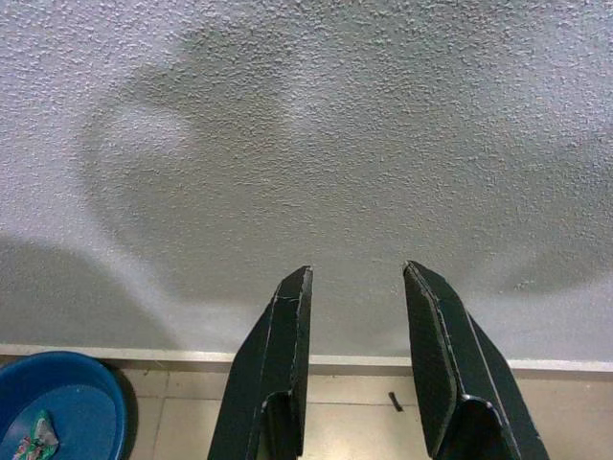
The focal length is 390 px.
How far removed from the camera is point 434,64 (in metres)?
0.183

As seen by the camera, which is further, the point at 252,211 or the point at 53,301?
the point at 53,301

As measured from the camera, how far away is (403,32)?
0.171m

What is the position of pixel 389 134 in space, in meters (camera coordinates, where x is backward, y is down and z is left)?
(-0.223, -0.054, -0.045)

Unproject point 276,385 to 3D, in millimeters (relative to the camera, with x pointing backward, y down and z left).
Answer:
(-70, 28, 6)

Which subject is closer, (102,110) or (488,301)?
(102,110)

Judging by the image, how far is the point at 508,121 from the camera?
0.697ft

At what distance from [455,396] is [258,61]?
0.545 ft

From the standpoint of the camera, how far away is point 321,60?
183mm

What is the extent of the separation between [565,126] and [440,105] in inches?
2.92

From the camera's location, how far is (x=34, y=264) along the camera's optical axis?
1.196 feet

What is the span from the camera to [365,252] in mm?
333

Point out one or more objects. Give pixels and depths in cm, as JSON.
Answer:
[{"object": "small crumpled cloth", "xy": [34, 436], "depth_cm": 65.1}, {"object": "tiled floor", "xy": [354, 422], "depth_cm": 69.3}]

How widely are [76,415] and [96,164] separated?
2.112 ft

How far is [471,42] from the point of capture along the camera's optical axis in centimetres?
17.4

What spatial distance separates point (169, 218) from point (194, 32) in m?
0.162

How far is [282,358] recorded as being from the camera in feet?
0.248

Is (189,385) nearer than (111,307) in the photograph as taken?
No
